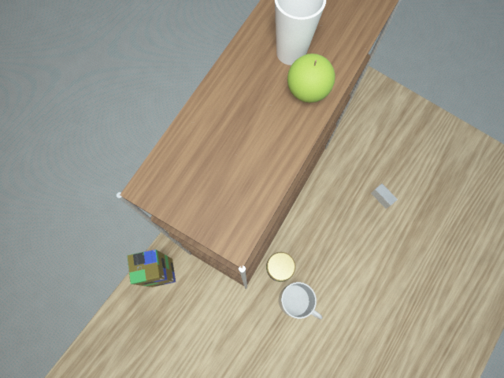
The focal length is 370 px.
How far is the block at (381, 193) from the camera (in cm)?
104.6
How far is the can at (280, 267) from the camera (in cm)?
105.9
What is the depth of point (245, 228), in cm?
49.3
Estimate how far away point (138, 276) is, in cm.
88.8
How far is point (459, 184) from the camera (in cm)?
118.5
